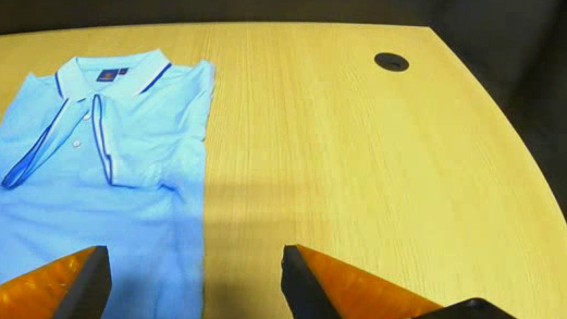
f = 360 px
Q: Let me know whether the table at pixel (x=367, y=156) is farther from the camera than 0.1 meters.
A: yes
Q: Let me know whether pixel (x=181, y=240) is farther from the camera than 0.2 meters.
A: yes
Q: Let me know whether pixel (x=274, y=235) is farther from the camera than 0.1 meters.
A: yes
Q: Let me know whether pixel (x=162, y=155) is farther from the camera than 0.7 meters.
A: no
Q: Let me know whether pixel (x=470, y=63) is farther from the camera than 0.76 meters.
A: no
